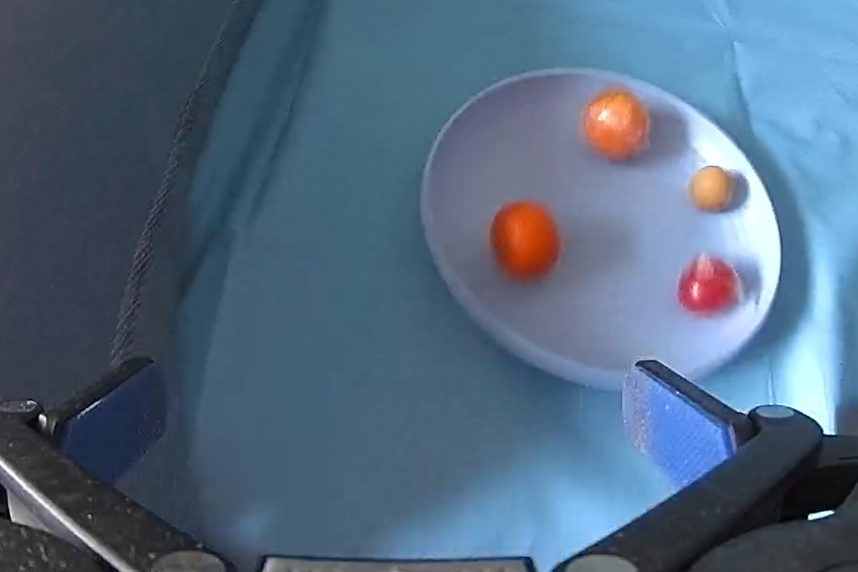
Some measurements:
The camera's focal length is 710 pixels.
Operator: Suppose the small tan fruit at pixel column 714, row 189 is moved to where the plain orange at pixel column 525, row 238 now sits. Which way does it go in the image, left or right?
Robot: Left
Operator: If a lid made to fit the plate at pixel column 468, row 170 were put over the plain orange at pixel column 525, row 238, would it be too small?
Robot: No
